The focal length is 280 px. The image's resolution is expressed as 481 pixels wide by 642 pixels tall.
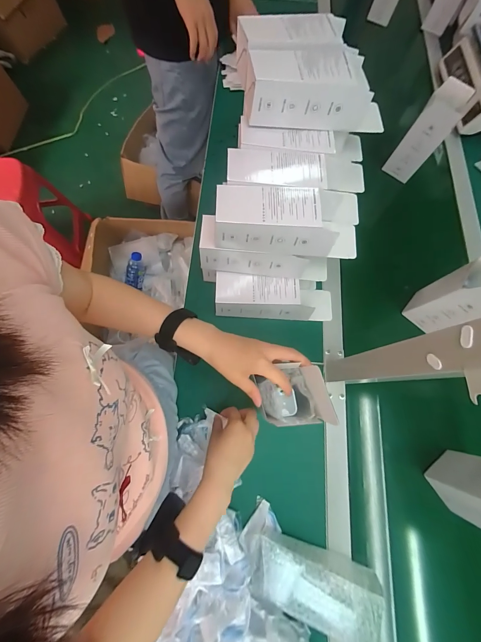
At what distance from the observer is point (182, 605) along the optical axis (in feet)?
1.418

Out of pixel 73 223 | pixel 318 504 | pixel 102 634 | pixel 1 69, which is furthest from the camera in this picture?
pixel 1 69

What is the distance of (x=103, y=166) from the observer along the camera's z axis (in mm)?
1550

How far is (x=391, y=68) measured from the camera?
0.975m

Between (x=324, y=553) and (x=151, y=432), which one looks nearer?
(x=151, y=432)

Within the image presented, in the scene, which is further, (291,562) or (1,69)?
(1,69)

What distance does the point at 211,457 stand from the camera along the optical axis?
1.345 feet

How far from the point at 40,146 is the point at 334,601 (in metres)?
2.229

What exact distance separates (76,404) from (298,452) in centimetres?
57.7

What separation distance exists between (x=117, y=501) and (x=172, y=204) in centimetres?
124.2

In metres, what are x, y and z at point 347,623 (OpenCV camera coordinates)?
(0.154, 0.429, 0.432)

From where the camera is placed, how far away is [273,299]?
525 millimetres

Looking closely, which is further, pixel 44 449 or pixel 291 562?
pixel 291 562

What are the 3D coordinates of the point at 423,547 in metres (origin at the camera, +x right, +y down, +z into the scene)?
(0.556, 0.676, 0.889)

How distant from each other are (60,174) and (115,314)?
5.395 ft

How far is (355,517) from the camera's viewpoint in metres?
0.504

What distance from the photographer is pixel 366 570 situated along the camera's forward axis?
1.570ft

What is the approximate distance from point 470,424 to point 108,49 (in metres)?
2.642

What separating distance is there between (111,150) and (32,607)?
1.947 metres

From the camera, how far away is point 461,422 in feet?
2.347

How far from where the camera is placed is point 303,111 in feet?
1.374

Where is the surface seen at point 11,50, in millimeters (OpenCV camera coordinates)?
(-1373, -1630, 1553)

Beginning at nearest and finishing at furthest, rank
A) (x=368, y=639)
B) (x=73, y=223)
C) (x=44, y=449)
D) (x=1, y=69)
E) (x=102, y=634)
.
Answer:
(x=44, y=449) < (x=102, y=634) < (x=368, y=639) < (x=73, y=223) < (x=1, y=69)
